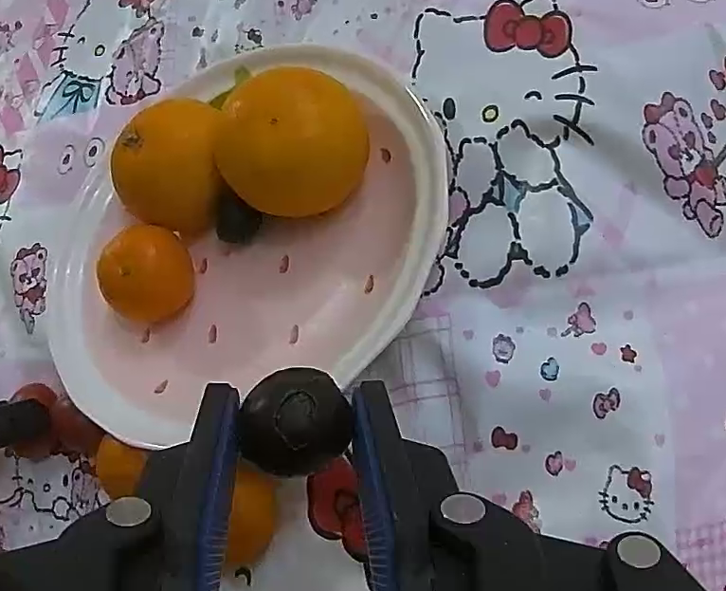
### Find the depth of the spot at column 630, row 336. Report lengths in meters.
0.185

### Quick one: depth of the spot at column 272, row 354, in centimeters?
23.5

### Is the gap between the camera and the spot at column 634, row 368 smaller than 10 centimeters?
nope

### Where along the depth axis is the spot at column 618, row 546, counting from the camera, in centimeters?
7.1

